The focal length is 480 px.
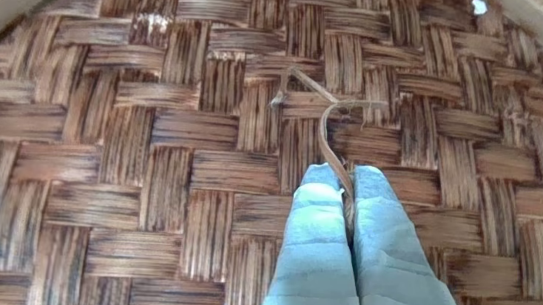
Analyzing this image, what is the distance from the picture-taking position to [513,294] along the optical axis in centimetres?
15.0

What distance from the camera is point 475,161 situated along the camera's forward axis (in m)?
0.17

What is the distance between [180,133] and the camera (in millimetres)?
164

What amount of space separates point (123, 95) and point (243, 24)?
0.05 m

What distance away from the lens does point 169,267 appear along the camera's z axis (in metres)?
0.15

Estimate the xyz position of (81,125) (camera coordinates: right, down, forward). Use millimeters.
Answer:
(-62, -8, 165)

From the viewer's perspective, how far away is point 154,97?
17.0 centimetres

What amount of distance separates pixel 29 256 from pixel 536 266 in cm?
16.2

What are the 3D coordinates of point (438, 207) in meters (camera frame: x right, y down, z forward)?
(0.057, 0.019, 0.159)

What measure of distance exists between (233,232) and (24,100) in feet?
0.28

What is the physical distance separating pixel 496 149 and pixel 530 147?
14 millimetres

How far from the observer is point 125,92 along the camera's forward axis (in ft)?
0.56

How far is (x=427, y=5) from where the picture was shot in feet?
0.66

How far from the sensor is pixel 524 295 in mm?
150

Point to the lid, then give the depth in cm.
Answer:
(123, 220), 15.1 cm
